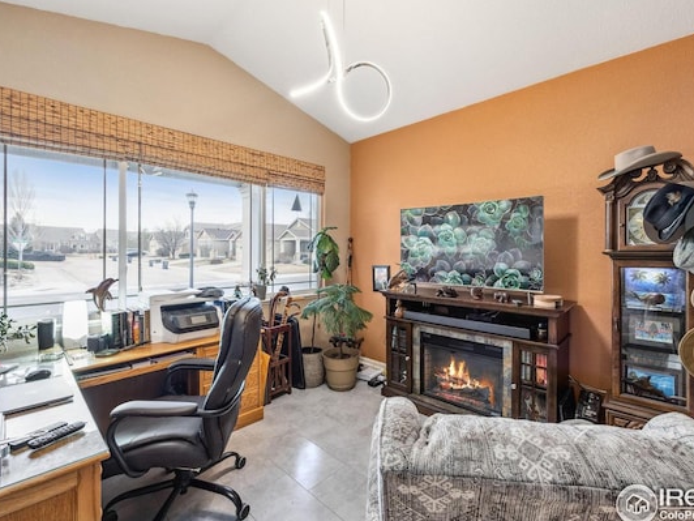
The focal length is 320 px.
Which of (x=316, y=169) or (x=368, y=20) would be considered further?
(x=316, y=169)

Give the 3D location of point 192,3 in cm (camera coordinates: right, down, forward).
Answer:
(-110, -183, 239)

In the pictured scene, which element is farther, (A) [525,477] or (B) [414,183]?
(B) [414,183]

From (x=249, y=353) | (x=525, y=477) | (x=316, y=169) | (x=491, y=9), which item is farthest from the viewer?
(x=316, y=169)

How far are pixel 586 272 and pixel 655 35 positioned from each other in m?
1.57

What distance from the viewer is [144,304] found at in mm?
2485

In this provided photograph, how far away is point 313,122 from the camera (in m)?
3.72

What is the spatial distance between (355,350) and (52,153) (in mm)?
2968

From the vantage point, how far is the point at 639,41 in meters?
2.07

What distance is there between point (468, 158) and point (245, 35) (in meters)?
2.20

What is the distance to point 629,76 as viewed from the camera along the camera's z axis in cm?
218

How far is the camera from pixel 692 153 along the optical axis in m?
1.97

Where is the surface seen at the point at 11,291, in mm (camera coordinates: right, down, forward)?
(-2219, 214, 2196)

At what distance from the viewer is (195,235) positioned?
3.05 m

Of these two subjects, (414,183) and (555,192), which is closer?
(555,192)

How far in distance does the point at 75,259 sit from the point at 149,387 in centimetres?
111

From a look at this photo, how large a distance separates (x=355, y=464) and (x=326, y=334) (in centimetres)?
181

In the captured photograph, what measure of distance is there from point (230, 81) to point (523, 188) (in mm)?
2820

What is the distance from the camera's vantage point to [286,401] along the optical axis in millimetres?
2979

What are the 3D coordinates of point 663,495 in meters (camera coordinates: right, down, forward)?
(0.59, 0.43, 0.55)

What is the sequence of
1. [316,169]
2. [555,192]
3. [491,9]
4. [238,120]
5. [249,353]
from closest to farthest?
[249,353] → [491,9] → [555,192] → [238,120] → [316,169]

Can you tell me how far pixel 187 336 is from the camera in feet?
7.84

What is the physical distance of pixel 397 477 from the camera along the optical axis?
2.03ft
